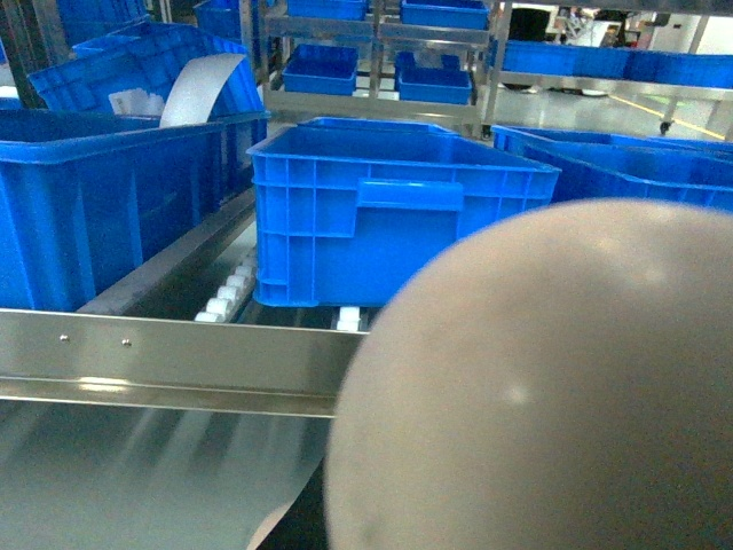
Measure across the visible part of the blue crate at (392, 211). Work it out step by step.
Real size ≈ 28.0 cm
Edge pixels: (258, 214), (524, 210)
Apparent size = √((524 - 258)² + (214 - 210)²) = 266 px
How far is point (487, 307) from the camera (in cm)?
6.8
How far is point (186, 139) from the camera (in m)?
0.652
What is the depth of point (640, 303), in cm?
6.2
